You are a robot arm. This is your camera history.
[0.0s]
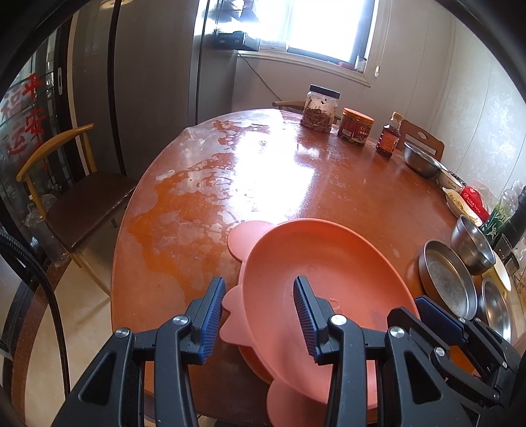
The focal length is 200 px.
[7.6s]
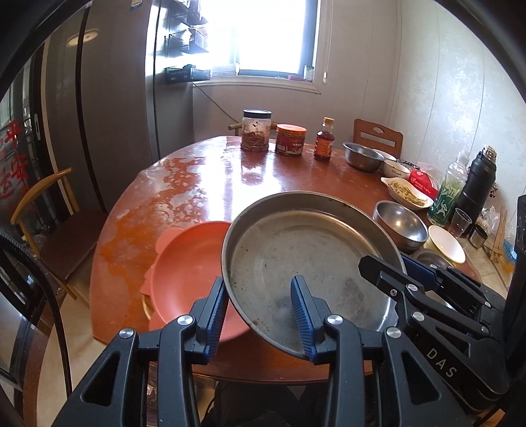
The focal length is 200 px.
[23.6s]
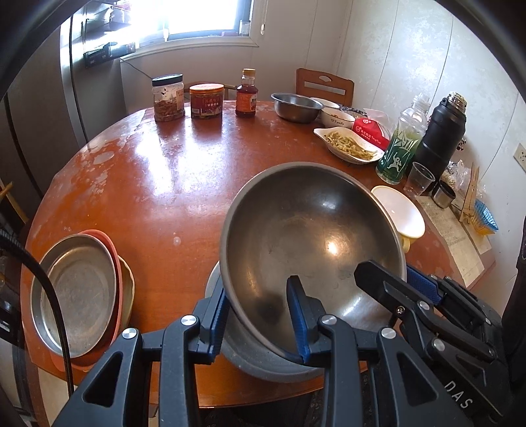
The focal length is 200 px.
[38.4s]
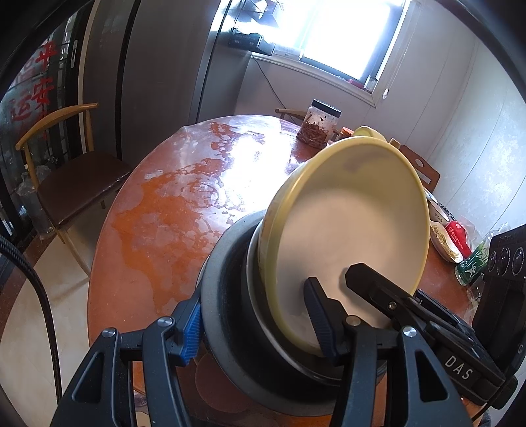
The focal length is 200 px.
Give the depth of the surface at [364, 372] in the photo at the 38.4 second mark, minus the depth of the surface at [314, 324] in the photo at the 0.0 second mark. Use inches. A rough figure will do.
-1 in
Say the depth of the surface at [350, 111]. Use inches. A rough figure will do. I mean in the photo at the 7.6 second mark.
about 49 in
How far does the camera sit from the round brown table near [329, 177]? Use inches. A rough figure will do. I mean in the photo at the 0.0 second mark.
about 13 in
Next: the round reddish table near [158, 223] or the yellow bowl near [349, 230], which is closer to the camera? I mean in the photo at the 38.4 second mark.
the yellow bowl
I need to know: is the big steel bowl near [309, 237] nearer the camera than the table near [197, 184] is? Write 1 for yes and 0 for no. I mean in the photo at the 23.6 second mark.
1
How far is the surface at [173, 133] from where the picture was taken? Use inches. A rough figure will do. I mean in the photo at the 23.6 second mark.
about 17 in
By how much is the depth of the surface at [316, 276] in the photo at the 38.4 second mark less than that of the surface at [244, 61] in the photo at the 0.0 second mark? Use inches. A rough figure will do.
34 in
